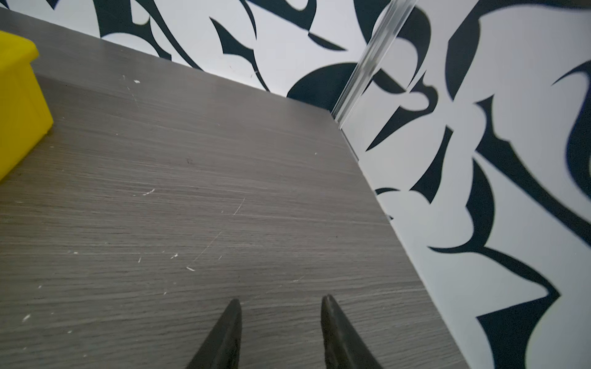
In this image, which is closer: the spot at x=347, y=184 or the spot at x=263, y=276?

spot at x=263, y=276

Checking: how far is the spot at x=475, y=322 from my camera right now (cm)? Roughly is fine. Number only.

27

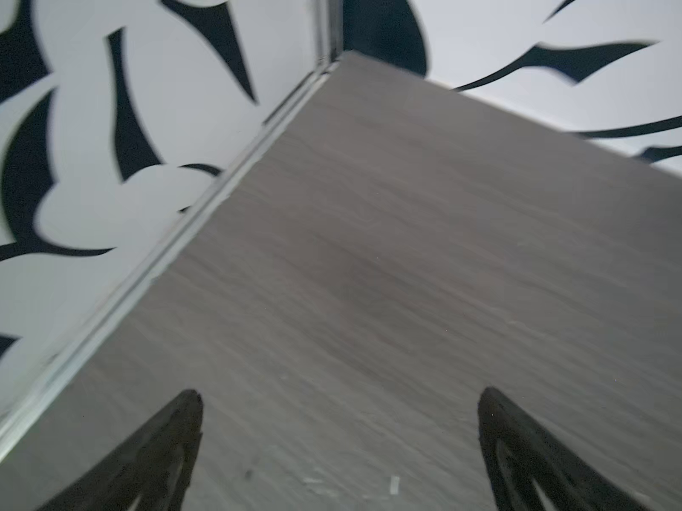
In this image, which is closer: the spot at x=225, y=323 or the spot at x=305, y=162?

spot at x=225, y=323

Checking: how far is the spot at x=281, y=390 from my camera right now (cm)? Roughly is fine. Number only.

22

